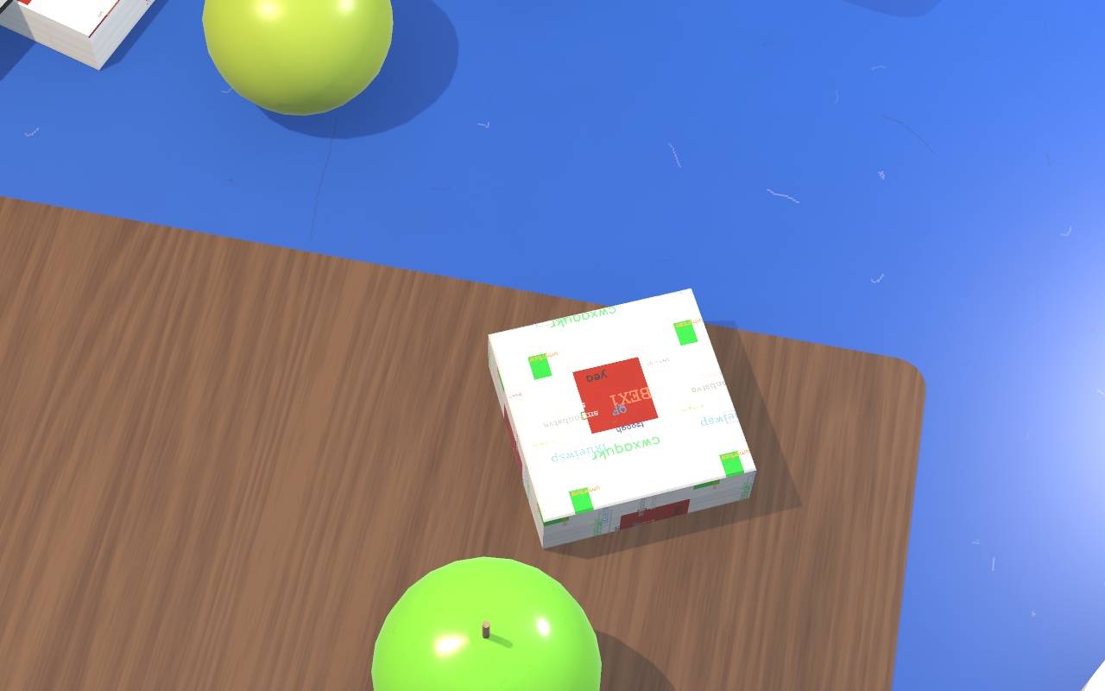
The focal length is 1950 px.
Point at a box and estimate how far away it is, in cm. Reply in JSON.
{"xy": [619, 417], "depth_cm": 72.8}
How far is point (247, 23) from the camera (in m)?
0.769
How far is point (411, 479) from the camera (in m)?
0.743
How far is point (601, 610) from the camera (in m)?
0.719
